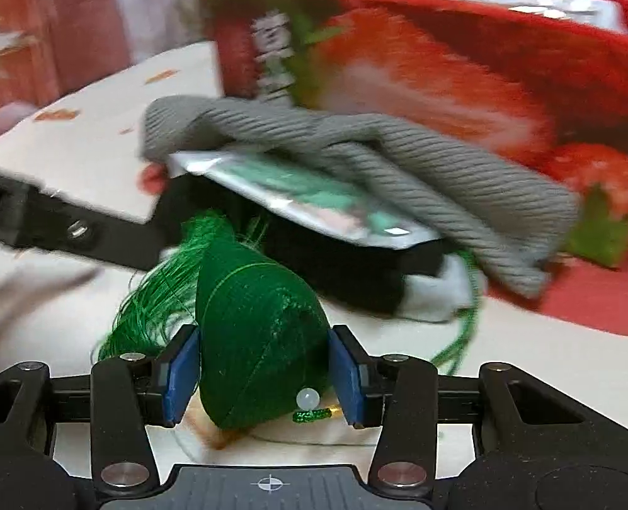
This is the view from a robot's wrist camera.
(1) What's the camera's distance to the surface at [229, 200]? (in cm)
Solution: Its depth is about 26cm.
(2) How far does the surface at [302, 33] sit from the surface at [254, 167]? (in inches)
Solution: Roughly 4in.
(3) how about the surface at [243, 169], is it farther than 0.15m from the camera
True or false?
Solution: true
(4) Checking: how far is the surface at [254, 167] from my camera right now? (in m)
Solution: About 0.27m.
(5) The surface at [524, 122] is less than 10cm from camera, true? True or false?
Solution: false
